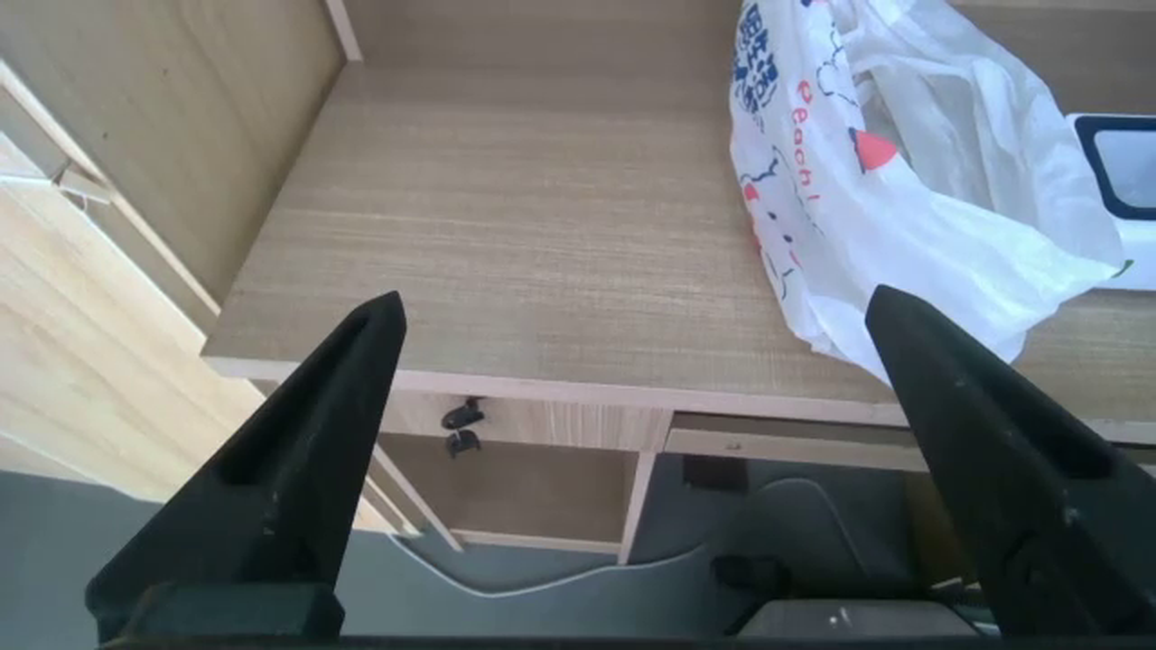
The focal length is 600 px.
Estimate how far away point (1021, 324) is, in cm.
27.5
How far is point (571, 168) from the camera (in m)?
0.451
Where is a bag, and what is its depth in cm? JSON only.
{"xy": [916, 181], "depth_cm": 27.6}
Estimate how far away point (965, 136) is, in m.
0.412
